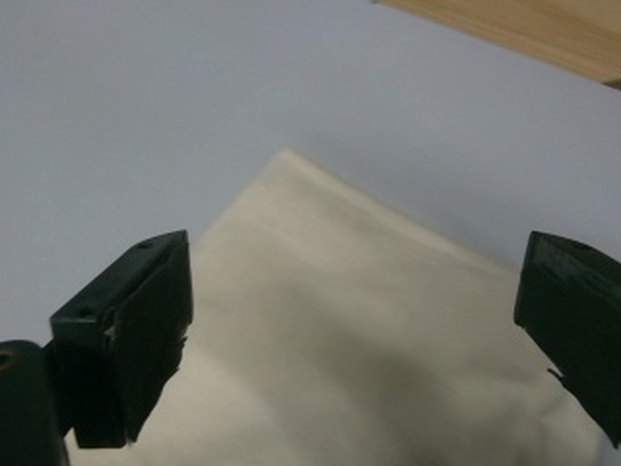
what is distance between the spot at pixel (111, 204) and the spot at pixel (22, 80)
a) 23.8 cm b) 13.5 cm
b
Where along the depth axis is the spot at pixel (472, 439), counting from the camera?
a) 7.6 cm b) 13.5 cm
b
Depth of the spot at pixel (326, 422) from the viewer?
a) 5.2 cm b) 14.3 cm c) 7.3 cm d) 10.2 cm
b
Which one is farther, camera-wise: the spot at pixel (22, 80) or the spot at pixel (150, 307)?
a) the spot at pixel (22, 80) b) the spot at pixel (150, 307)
a
